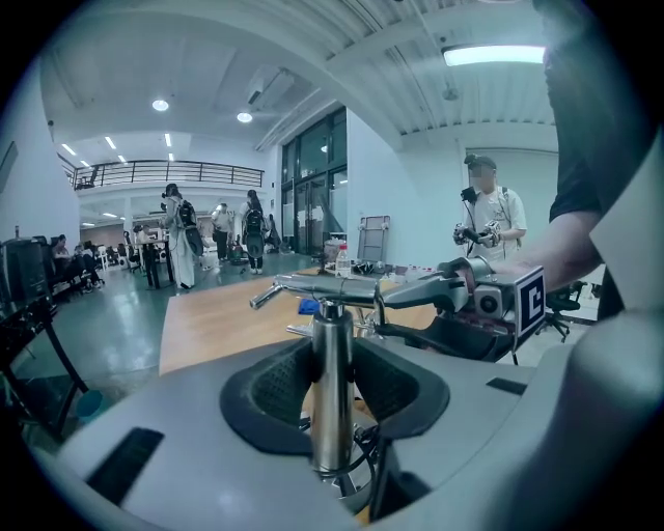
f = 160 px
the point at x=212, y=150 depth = 3.70m
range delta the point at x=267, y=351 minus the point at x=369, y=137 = -2.56m
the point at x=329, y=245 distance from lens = 3.49m
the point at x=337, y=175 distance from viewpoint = 3.66m
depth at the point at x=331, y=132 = 3.50m
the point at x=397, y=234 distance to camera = 2.71m
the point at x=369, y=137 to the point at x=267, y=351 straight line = 3.76m
